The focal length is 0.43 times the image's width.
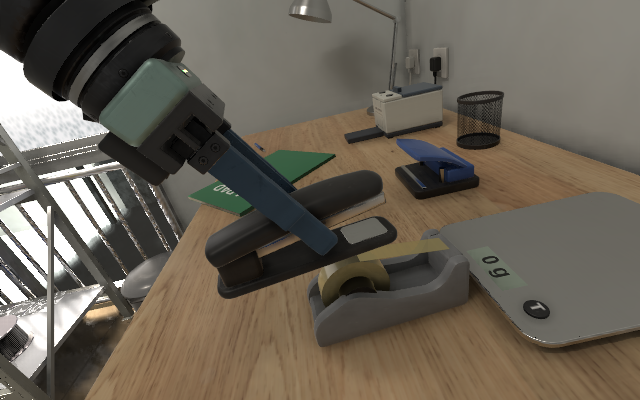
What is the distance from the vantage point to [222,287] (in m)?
0.215

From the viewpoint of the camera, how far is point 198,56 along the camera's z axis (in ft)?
3.510

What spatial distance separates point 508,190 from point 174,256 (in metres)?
0.528

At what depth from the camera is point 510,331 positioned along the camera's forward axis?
0.807 ft

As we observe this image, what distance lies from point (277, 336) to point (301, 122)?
1.032m

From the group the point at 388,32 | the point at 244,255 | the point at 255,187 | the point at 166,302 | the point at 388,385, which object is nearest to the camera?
the point at 255,187

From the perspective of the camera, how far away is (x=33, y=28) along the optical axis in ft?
0.397

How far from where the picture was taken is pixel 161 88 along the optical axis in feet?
0.424

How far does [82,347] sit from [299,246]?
1656mm

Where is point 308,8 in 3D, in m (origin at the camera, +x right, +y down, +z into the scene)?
(-0.033, -0.550, 0.829)

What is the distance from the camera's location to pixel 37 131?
1.172 m

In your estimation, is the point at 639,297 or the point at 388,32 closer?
the point at 639,297

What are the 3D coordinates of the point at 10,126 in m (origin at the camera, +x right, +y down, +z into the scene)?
(-1.238, -0.294, 1.155)

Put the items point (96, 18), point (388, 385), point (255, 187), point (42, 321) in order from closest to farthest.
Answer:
point (96, 18) → point (255, 187) → point (388, 385) → point (42, 321)

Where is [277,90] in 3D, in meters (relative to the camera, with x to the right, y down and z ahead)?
(-0.169, -0.435, 1.147)

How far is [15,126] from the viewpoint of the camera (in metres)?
1.156

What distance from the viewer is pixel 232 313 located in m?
0.329

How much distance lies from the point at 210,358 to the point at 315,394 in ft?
0.377

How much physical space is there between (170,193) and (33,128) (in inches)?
22.26

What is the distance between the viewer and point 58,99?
0.492 feet

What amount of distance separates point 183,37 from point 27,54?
3.677 ft

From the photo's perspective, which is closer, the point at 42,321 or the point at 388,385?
the point at 388,385
